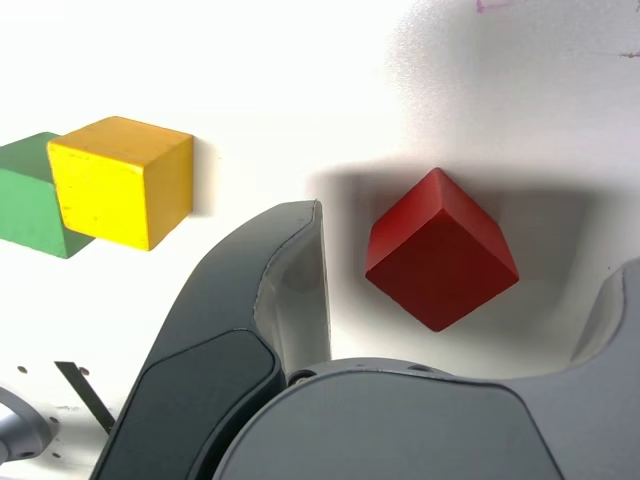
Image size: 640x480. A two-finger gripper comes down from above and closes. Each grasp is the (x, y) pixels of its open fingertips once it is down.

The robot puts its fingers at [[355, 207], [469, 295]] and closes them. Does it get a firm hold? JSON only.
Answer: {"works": true}

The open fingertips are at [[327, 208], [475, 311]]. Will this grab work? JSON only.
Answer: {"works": true}

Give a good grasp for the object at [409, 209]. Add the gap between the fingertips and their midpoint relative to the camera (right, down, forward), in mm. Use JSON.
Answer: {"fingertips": [[358, 195], [532, 245]], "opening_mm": 74, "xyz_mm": [53, -8, 162]}

